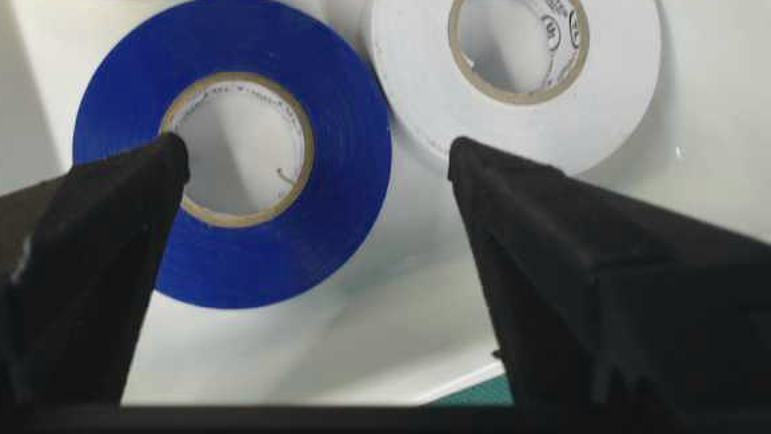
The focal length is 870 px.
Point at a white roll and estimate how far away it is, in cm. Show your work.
Location: (410, 36)
Edge pixels: (370, 22), (661, 37)
Size in the image = sqrt((661 - 370)^2 + (37 - 22)^2) = 291 px
Physical size ≈ 7.8 cm
Depth = focal length * physical size / size in the image = 870 * 7.8 / 291 = 23.3 cm
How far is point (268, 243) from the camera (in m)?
0.202
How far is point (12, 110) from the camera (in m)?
0.217
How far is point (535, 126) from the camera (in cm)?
22.0
